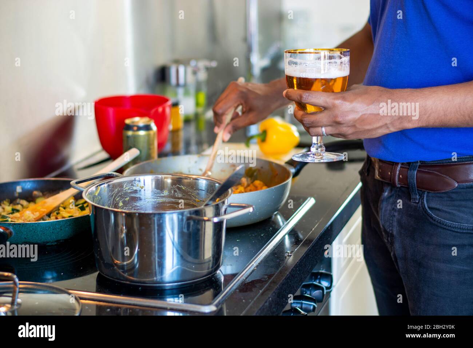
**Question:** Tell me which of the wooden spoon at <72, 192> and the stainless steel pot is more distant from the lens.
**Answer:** wooden spoon

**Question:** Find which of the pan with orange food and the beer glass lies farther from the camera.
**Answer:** pan with orange food

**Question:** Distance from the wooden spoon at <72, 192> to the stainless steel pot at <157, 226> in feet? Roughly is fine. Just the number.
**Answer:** 1

